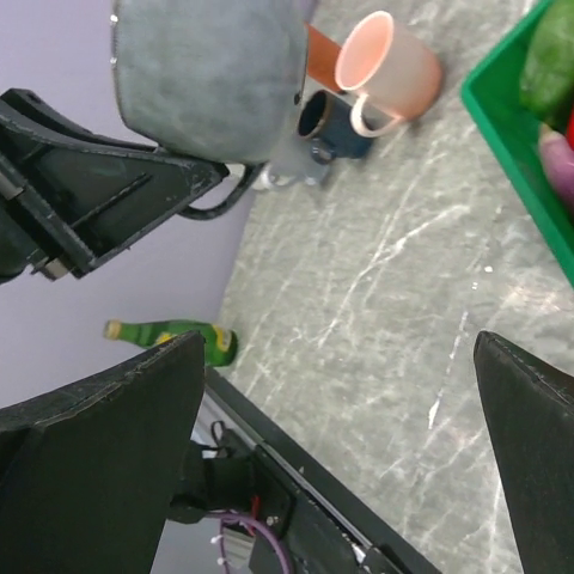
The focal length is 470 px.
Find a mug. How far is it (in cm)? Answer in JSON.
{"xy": [385, 66], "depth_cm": 47.7}
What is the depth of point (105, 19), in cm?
67.2
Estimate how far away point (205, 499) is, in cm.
53.6
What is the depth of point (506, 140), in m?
0.374
